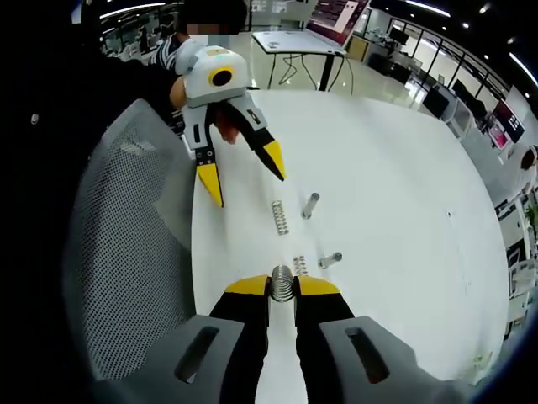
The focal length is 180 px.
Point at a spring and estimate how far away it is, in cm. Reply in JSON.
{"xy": [279, 215], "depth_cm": 27.8}
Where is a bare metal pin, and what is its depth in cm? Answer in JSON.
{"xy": [307, 212], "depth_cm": 26.6}
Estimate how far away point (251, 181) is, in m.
0.31
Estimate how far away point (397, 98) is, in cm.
234.5
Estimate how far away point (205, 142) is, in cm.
18.1
